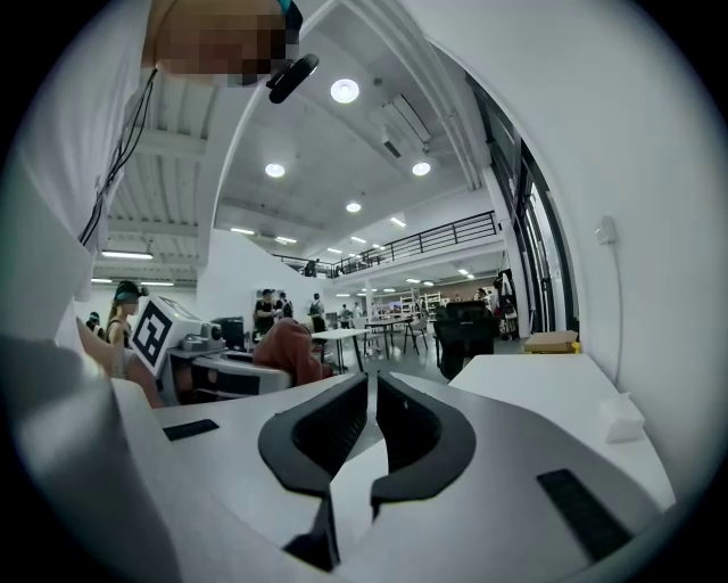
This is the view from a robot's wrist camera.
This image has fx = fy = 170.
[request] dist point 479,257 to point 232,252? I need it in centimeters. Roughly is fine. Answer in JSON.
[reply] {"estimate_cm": 708}
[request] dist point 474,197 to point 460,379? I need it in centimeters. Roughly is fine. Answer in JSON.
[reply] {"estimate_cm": 557}
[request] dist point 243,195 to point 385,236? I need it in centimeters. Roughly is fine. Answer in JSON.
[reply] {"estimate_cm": 488}
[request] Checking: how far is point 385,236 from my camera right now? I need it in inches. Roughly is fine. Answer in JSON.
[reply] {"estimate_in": 242}
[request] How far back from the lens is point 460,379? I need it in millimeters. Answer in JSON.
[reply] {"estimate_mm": 622}
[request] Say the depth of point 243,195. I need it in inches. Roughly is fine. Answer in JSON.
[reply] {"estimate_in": 159}
